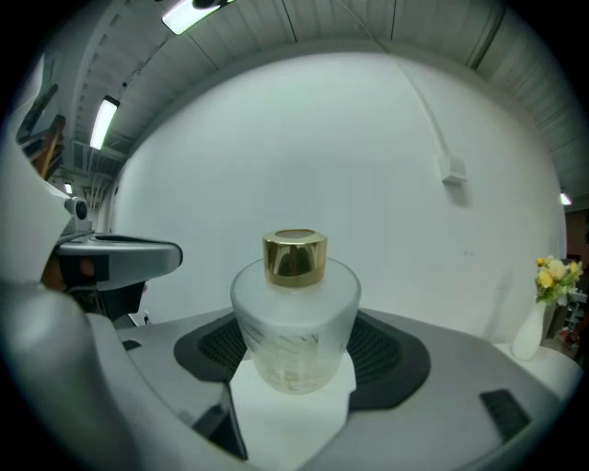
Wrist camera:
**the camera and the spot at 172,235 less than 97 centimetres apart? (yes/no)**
yes

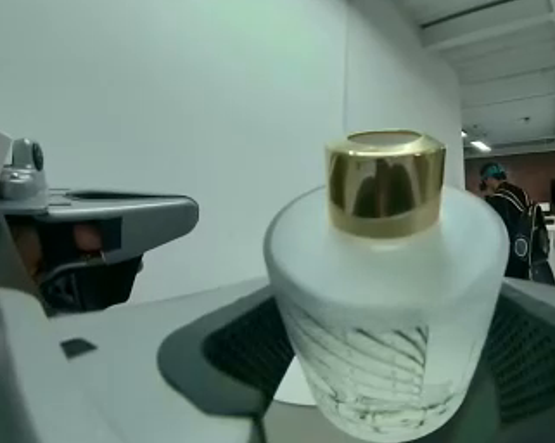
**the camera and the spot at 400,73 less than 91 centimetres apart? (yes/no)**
no

